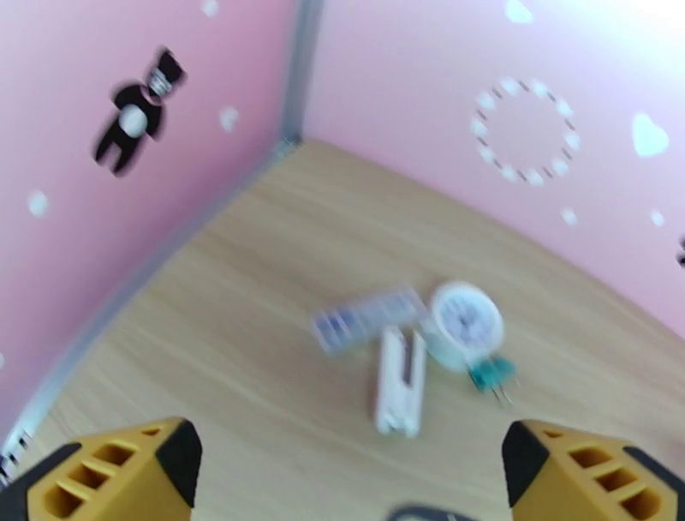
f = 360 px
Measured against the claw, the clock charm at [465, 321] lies right.
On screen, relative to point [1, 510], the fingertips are higher.
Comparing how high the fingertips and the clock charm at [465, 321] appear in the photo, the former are lower.
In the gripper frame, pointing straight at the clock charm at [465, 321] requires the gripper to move down.
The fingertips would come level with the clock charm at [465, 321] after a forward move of 25.0 centimeters.
